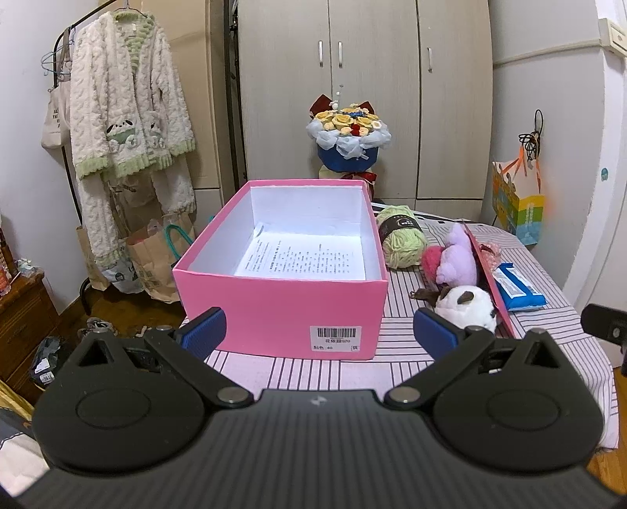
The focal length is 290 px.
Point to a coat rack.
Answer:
(57,49)

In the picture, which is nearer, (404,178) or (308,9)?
(308,9)

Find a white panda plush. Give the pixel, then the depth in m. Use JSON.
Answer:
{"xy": [466, 305], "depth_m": 0.276}

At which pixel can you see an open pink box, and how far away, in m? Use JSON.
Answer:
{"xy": [282, 309], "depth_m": 0.264}

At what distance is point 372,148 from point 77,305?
5.405 ft

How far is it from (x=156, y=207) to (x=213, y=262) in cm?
117.7

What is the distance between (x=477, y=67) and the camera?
0.924 m

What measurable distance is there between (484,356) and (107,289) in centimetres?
189.8

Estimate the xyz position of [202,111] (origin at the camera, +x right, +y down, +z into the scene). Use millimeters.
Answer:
(-506, -573, 1137)

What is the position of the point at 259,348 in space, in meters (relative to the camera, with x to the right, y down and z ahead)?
(-0.061, 0.116, 0.298)

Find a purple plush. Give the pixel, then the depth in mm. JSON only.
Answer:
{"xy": [457, 258], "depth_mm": 334}

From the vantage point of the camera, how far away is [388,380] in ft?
0.888

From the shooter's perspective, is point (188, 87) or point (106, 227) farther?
point (188, 87)

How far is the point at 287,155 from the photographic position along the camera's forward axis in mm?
1130

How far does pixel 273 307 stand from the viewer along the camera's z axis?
0.265 meters

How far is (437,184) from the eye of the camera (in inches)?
46.10

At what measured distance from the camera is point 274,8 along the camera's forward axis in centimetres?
85.1

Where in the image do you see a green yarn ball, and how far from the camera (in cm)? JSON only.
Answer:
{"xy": [404, 243], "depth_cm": 42.2}

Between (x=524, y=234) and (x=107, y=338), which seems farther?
(x=524, y=234)

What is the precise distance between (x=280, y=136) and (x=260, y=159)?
0.125 metres

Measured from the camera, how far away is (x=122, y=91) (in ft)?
2.452

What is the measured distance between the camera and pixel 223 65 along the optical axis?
3.771 feet
